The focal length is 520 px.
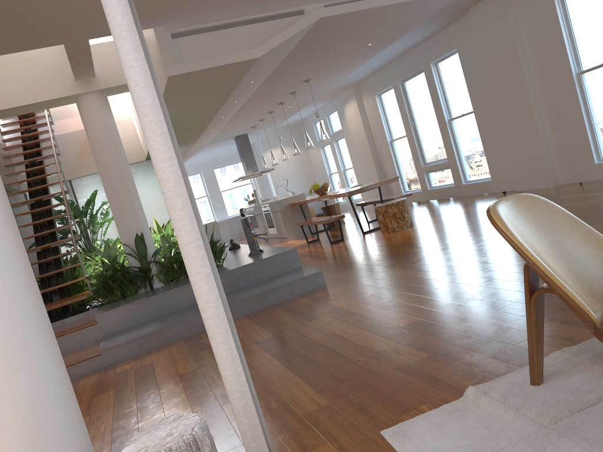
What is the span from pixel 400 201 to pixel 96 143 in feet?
12.9

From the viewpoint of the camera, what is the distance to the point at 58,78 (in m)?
5.42

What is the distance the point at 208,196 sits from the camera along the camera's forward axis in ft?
48.4

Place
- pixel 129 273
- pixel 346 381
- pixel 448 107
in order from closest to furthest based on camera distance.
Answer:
pixel 346 381 → pixel 129 273 → pixel 448 107

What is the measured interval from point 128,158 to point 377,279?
6647 millimetres

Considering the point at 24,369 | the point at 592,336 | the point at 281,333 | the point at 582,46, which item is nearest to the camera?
the point at 24,369

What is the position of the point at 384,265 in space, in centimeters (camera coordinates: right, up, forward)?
(82, -39, 515)

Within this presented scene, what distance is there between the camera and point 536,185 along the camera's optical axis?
7.29 metres

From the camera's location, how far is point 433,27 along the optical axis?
313 inches

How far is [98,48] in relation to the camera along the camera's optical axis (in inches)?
219

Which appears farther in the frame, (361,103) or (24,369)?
(361,103)

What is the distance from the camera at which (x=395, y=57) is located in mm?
9394

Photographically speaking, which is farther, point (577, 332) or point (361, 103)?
point (361, 103)

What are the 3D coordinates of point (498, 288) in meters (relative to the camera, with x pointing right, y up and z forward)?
(1.26, -0.40, 3.35)

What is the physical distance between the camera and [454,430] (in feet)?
6.10

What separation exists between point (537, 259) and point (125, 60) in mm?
1535

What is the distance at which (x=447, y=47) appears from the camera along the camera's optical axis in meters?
8.30

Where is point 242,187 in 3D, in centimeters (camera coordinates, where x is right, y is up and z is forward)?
(-171, 112, 1510)

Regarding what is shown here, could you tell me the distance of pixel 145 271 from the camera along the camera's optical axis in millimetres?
5587

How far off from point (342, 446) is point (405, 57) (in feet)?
28.0

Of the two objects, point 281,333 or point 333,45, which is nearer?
point 281,333

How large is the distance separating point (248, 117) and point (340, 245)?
151 inches

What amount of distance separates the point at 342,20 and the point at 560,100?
10.3 ft
